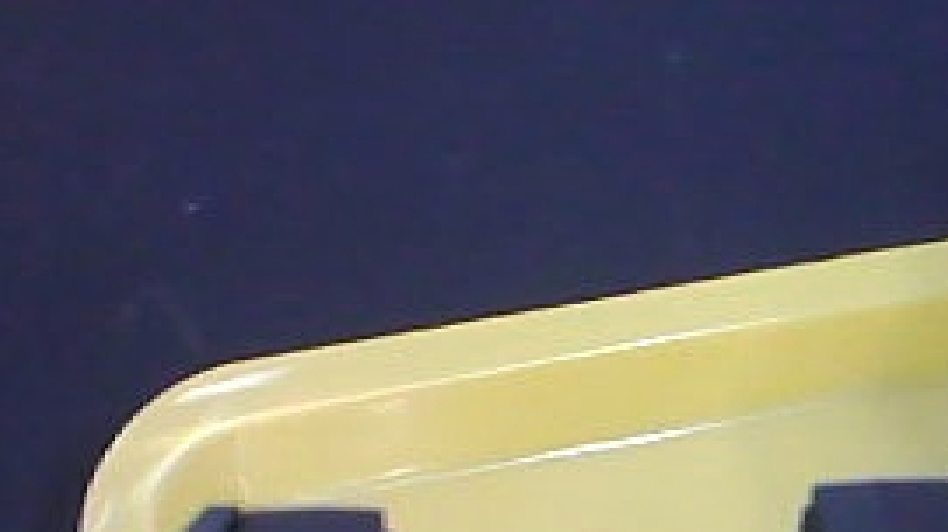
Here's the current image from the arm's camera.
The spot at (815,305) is 1.3in above the table.
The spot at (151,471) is 1.2in above the table.
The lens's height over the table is 14.9in.
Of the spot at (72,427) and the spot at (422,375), the spot at (72,427) is lower.
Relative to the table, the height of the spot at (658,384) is 0.8in.
